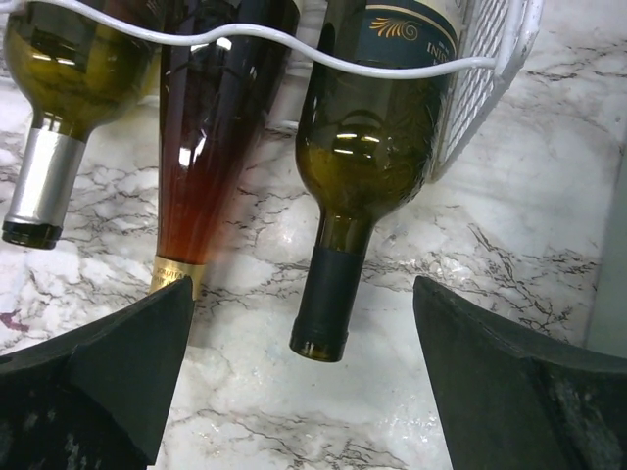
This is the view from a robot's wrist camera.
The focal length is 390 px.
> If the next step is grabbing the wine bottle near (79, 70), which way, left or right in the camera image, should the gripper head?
Left
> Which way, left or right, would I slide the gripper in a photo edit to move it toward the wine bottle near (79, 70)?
Left
